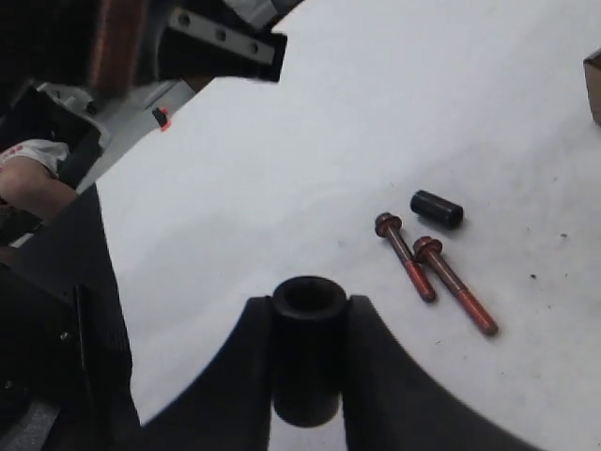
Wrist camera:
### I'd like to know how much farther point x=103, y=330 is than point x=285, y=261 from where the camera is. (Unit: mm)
71 millimetres

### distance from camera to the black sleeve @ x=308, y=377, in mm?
104 millimetres

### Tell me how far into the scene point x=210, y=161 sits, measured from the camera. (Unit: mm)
544 millimetres

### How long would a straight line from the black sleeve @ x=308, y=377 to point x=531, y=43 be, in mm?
386 millimetres

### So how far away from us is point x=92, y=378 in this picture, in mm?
414 millimetres

